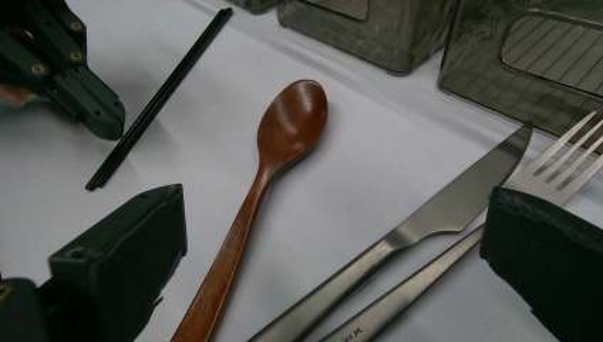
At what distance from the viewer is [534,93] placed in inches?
6.74

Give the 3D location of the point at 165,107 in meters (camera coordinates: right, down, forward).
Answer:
(-0.104, -0.049, 0.237)

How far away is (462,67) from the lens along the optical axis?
193mm

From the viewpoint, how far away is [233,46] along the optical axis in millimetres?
285

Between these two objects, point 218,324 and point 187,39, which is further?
point 187,39

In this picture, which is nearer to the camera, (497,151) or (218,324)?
(218,324)

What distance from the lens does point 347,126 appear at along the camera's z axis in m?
0.199

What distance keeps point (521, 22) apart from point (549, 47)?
0.75 inches

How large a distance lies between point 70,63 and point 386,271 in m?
0.206

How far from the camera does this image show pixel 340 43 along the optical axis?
251 mm

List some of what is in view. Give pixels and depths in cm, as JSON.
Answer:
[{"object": "chopstick", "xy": [157, 100], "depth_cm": 24.4}, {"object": "spoon handle", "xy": [235, 235], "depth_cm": 15.0}]

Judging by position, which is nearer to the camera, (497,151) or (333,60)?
(497,151)

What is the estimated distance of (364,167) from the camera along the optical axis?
176 mm

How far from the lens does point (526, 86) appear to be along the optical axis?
0.172m

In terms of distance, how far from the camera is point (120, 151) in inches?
8.30

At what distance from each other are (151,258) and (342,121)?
0.156 m

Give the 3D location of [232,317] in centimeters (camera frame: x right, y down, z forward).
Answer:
(-3.0, 6.3, 13.3)

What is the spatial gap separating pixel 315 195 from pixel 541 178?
115mm
